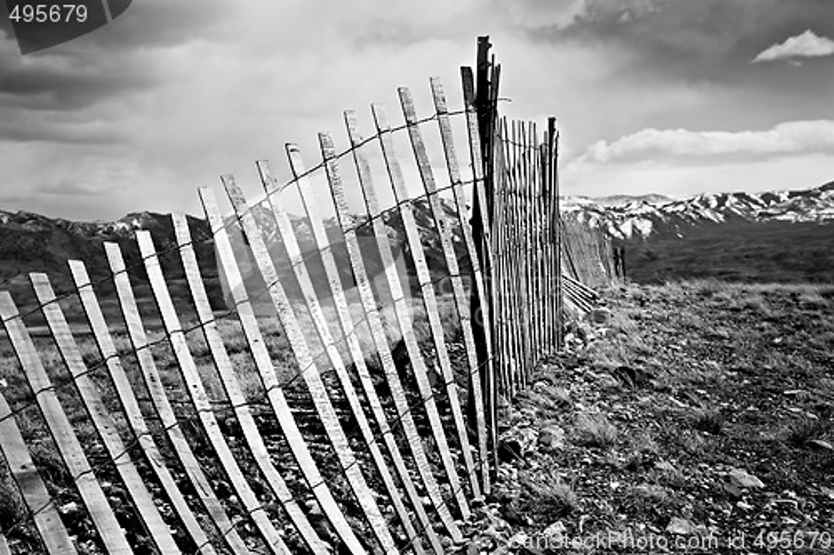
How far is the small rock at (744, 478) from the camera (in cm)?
418.8
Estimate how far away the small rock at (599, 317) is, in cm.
900.0
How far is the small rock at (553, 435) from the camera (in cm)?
463.3
